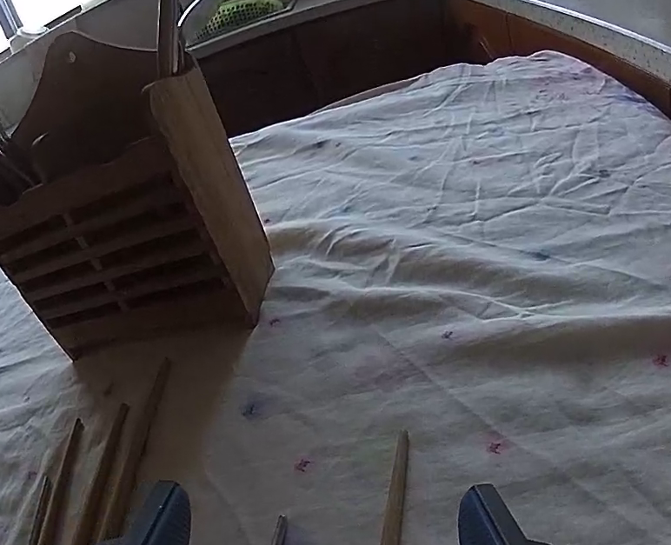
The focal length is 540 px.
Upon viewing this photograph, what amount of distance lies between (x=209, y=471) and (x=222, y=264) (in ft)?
0.325

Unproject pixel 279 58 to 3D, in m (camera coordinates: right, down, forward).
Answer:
(-0.123, -0.494, 1.155)

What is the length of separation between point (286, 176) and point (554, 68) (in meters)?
0.288

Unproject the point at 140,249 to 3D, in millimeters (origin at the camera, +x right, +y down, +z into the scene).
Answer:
(-96, -13, 252)

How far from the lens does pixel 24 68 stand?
1537mm

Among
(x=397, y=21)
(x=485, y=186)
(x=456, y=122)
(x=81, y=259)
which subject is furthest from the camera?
(x=397, y=21)

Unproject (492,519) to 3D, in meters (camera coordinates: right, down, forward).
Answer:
(0.031, 0.047, 0.093)

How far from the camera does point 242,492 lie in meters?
0.188

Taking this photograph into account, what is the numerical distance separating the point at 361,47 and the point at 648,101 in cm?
85.9

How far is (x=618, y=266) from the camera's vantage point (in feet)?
0.741

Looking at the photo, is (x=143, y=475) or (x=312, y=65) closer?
(x=143, y=475)

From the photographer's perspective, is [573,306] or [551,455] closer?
[551,455]

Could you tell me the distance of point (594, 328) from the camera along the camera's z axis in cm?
19.7

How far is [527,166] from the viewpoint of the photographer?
0.325 m

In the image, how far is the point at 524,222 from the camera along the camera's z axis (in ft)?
0.906

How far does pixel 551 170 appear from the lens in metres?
0.313

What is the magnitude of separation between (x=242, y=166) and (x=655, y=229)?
13.27 inches

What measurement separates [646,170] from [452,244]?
13.9 cm

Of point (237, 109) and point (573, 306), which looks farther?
point (237, 109)

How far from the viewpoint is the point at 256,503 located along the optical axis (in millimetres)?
182

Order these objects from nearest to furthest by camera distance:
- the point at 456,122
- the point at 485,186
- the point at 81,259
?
the point at 81,259
the point at 485,186
the point at 456,122

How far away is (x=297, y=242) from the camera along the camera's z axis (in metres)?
0.323

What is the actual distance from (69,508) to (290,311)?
0.147 meters
